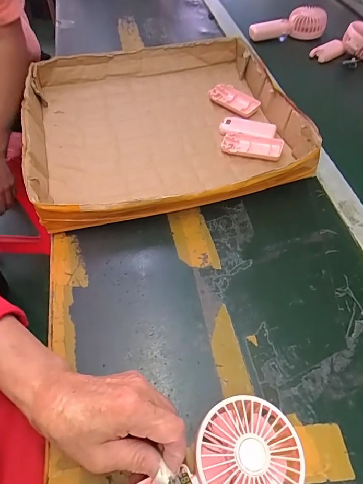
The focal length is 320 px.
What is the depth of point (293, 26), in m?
0.73
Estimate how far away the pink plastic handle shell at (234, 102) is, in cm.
59.6
